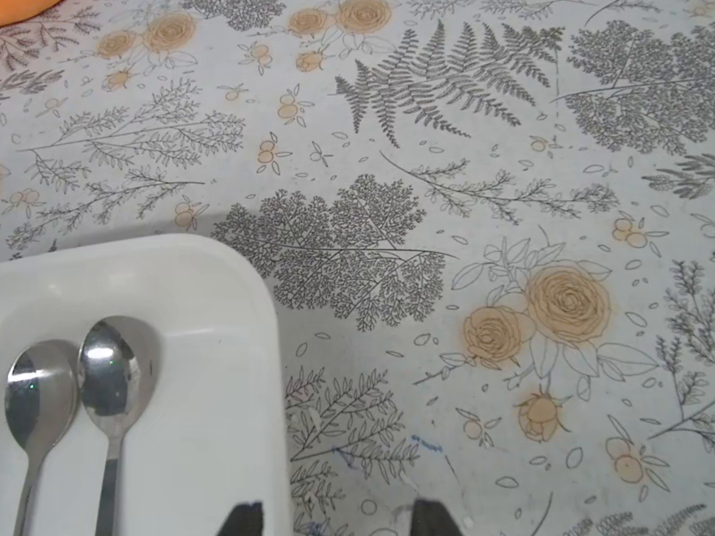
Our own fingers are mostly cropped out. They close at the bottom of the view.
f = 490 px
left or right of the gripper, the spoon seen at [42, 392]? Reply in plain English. It's left for the spoon seen at [42, 392].
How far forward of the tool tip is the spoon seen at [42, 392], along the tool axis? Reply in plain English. 0.110 m.
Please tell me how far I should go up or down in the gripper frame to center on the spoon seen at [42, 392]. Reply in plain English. Move 0.067 m down.
